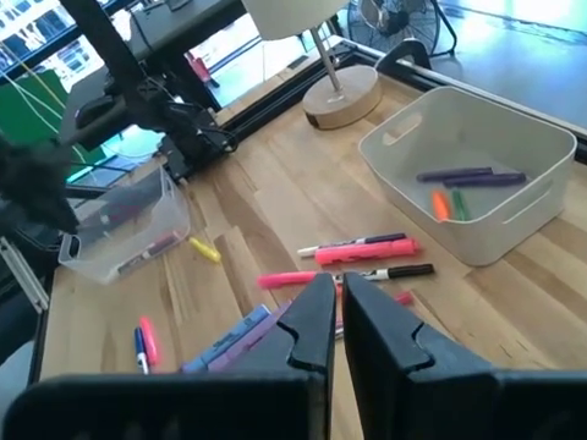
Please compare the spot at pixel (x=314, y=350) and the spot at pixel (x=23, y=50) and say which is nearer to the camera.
The spot at pixel (x=314, y=350).

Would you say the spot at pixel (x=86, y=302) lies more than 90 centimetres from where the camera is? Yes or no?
No.

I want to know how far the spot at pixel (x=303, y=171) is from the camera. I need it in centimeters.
62.6 centimetres.

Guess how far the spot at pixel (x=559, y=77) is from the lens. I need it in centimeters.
175.7 centimetres.

